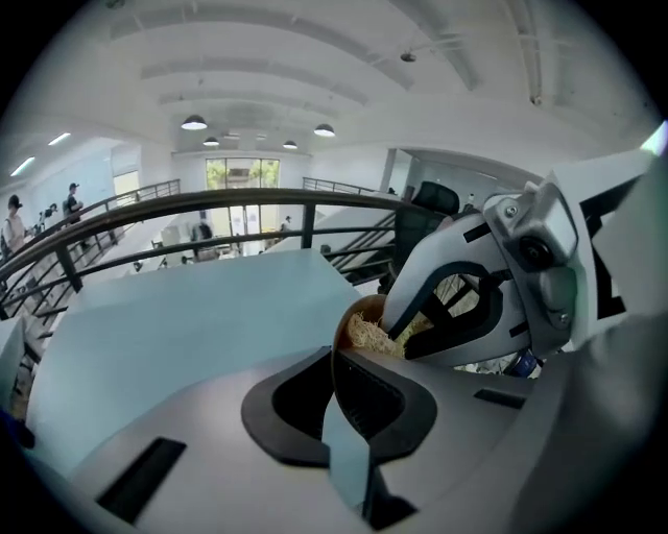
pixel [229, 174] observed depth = 5.233 m
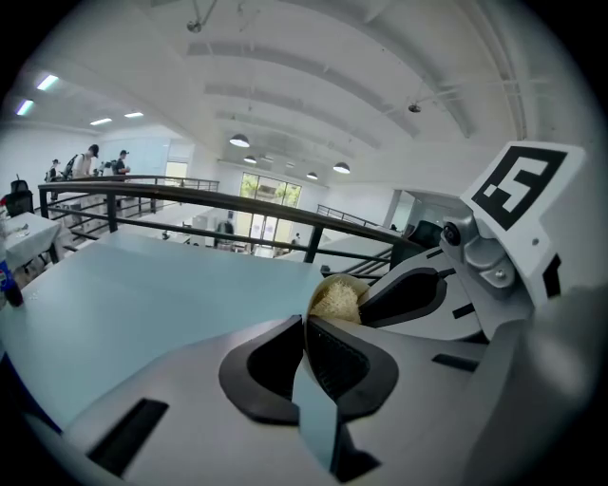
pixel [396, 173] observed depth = 3.587 m
